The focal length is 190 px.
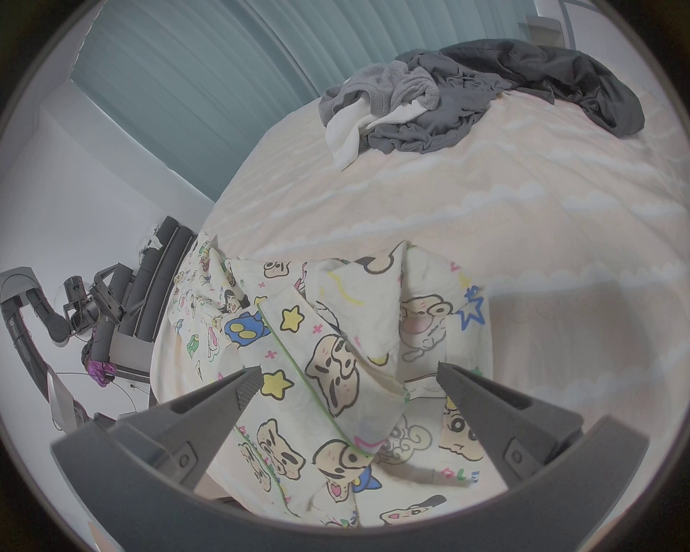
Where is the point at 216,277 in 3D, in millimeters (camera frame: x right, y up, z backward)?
(-204, -2, -262)

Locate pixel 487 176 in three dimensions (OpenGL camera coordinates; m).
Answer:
(0.138, 0.097, -0.139)

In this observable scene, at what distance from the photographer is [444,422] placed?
3.53 inches

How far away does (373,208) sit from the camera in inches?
7.83

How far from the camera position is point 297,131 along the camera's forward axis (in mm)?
546

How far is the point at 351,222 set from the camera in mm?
206

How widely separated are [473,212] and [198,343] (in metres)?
0.40

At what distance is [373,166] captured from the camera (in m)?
0.23

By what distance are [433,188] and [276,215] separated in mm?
248

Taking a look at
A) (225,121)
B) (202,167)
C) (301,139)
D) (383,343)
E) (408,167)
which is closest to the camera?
(383,343)

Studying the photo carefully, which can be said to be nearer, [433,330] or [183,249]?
[433,330]

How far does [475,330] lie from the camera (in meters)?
0.10

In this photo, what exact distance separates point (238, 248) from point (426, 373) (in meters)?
0.36

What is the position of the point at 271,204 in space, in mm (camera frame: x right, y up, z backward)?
(-144, 141, -336)

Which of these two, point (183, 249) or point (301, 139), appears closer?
point (301, 139)

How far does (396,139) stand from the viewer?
0.22 metres

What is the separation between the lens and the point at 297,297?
0.522 ft

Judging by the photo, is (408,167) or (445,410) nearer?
(445,410)

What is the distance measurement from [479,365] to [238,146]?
1992mm

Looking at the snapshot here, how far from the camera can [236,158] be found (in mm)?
1411

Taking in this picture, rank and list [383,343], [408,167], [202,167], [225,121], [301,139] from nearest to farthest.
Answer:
[383,343]
[408,167]
[301,139]
[225,121]
[202,167]

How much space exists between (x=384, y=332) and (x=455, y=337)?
5.8 cm

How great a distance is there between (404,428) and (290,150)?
24.15 inches
